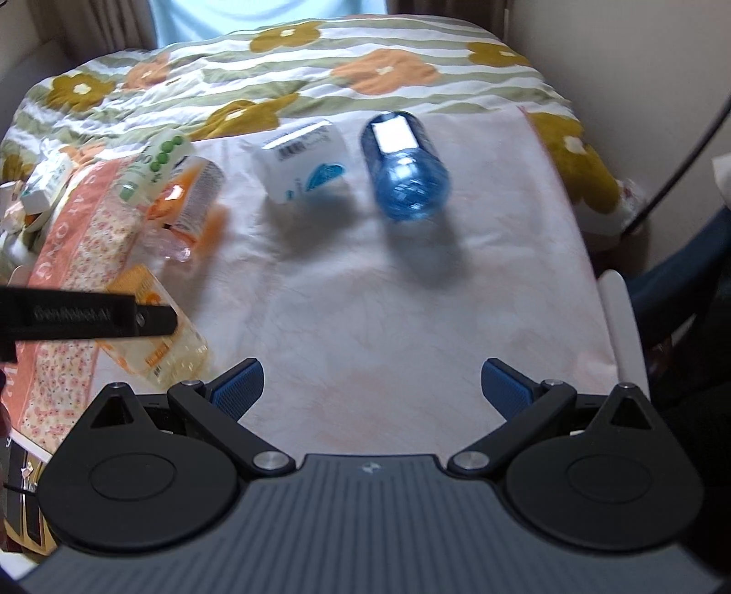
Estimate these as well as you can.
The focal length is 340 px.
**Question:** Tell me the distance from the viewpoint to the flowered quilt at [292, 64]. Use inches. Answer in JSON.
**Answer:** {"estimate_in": 33.0}

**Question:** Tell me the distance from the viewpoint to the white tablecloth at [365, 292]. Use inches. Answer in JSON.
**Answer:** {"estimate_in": 10.3}

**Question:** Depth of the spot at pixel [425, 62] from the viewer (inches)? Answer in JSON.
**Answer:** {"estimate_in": 31.8}

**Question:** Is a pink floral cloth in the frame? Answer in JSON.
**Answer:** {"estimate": true}

